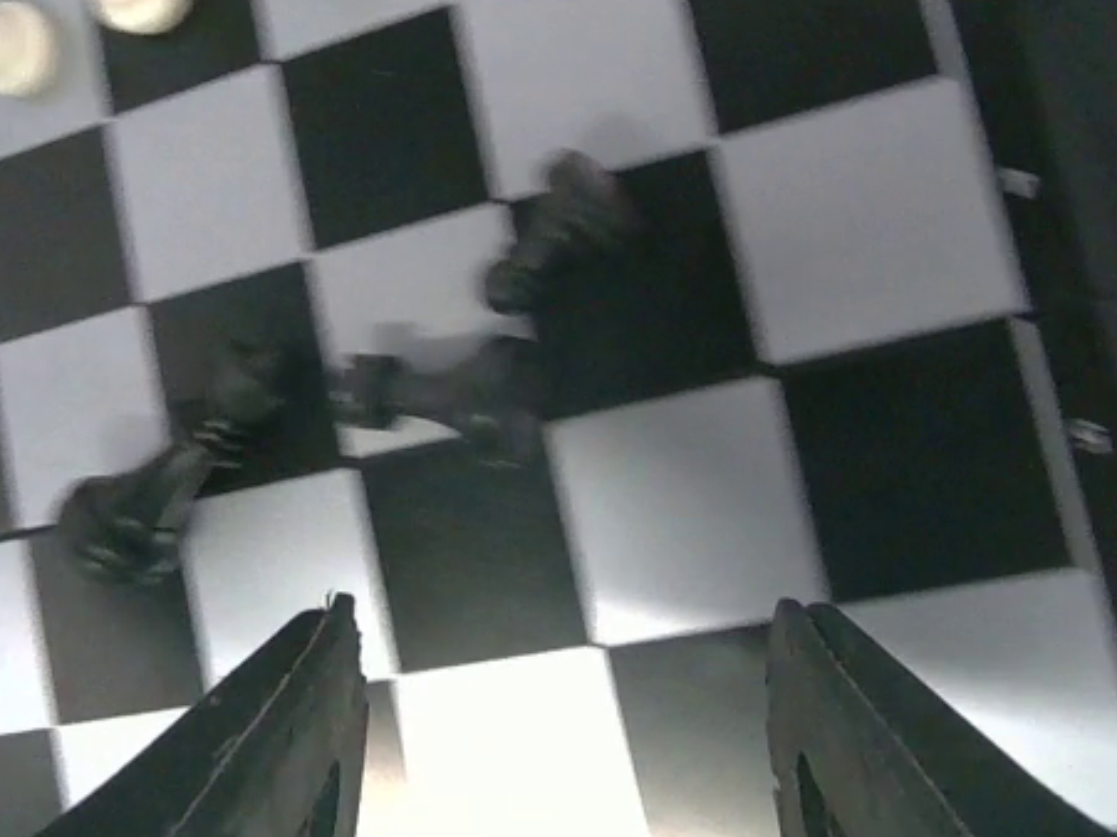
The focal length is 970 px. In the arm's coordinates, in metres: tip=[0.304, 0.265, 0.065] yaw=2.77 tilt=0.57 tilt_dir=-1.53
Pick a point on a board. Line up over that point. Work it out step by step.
Board: pixel (870, 221)
Where the gripper would land: (635, 580)
Gap right in the picture ≈ 0.032 m
Gap up in the picture ≈ 0.049 m
Picture right, in the arm's axes = (cos(yaw), sin(yaw)) = (cos(2.77), sin(2.77)) = (-0.932, 0.363)
Picture up, in the arm's axes = (-sin(yaw), cos(yaw)) = (-0.363, -0.932)
Move = gap right × picture right + gap up × picture up = 0.032 × (-0.932, 0.363) + 0.049 × (-0.363, -0.932) = (-0.048, -0.034) m
New position = tip + move = (0.304, 0.265) + (-0.048, -0.034) = (0.256, 0.231) m
Length of the move = √((-0.048)² + (-0.034)²) = 0.059 m
Lined up already (within 0.02 m)? 0.059 ≥ 0.02, so no
